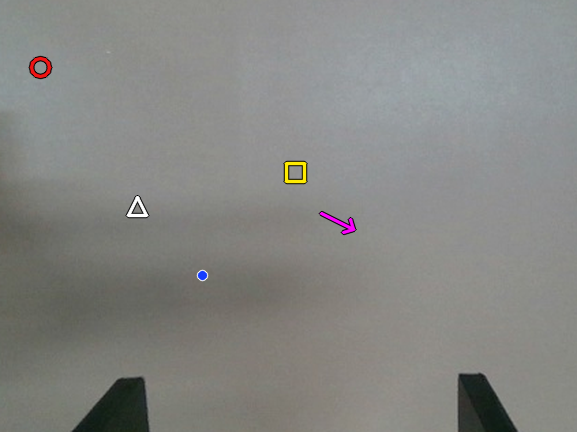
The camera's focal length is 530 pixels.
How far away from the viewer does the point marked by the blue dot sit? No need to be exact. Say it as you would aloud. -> Sixty-seven centimetres
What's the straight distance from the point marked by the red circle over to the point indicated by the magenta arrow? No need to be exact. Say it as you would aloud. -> Forty-two centimetres
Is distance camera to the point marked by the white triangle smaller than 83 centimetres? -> Yes
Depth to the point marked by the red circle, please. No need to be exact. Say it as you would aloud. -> Sixty-four centimetres
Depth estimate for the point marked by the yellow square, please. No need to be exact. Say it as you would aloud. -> Sixty-three centimetres
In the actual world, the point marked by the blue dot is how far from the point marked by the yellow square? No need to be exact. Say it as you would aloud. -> Seventeen centimetres
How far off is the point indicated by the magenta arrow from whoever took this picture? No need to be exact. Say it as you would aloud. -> Sixty-four centimetres
